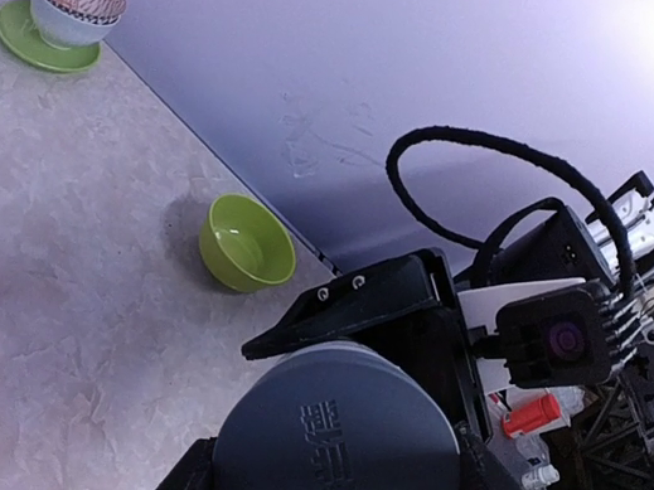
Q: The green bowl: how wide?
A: 10.8 cm
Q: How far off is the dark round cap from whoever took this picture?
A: 8.0 cm
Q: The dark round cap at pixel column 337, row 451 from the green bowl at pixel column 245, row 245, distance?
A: 43.3 cm
